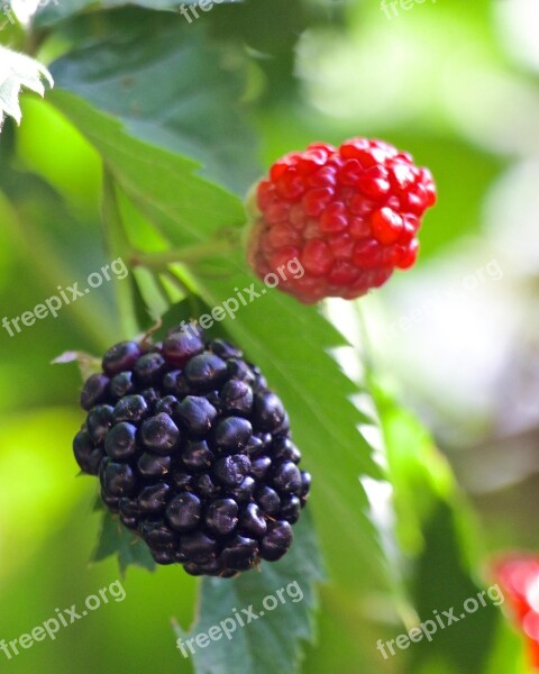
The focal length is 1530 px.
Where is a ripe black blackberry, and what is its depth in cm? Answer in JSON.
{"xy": [192, 452], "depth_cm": 13.1}
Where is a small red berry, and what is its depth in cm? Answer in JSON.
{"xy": [340, 217], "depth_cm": 14.0}
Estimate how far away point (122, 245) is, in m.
0.149
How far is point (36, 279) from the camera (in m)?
0.187
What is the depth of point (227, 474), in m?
0.130
